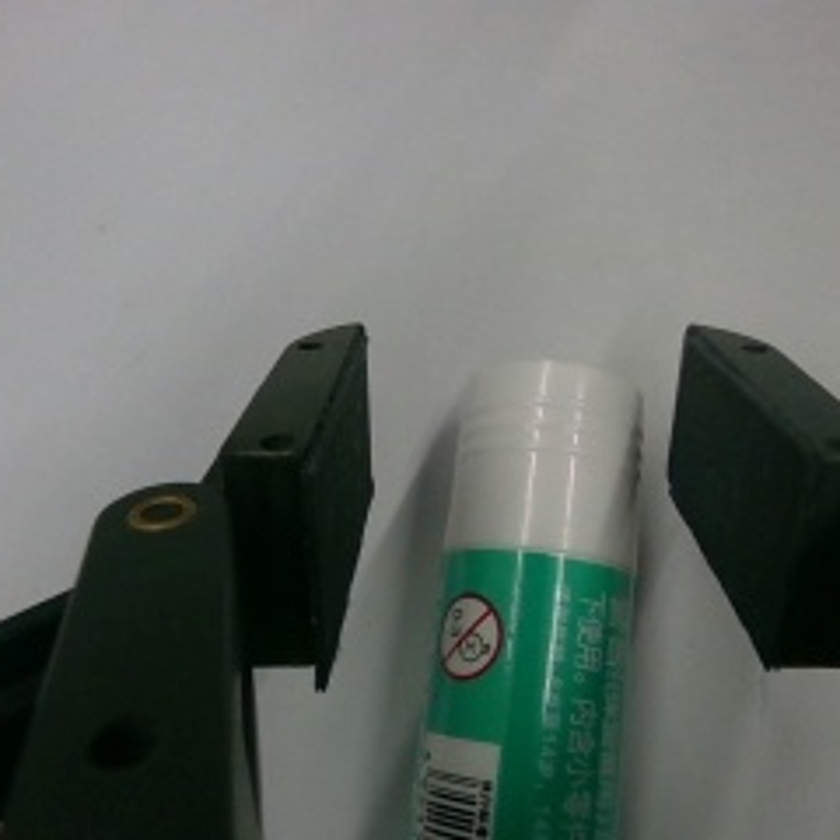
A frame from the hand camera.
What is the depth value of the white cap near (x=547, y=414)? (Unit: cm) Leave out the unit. 9.9
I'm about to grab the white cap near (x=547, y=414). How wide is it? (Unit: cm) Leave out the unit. 2.4
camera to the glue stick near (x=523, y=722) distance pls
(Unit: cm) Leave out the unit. 8.6
